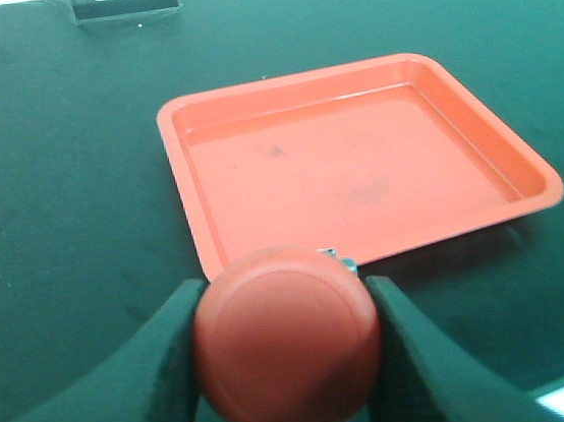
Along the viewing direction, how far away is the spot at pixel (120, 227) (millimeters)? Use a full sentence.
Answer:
The z-distance from the camera to the spot at pixel (120, 227) is 459 millimetres.
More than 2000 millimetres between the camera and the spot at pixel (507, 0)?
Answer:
Nope.
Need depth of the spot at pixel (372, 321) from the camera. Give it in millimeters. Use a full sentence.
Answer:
From the look of it, the spot at pixel (372, 321) is 104 millimetres from the camera.
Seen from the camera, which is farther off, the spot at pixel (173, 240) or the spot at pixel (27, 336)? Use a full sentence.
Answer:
Of the spot at pixel (173, 240) and the spot at pixel (27, 336), the one with the larger depth is the spot at pixel (173, 240).
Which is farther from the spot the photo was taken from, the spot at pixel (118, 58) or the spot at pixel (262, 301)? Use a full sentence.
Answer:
Checking the spot at pixel (118, 58) against the spot at pixel (262, 301), the farther from the camera turns out to be the spot at pixel (118, 58).
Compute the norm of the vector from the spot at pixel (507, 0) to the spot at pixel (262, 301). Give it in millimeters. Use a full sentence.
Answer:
The spot at pixel (262, 301) lies at a distance from the spot at pixel (507, 0) of about 835 millimetres.
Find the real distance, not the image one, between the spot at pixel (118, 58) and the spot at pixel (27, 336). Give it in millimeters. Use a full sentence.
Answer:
A string stretched from the spot at pixel (118, 58) to the spot at pixel (27, 336) would measure 397 millimetres.
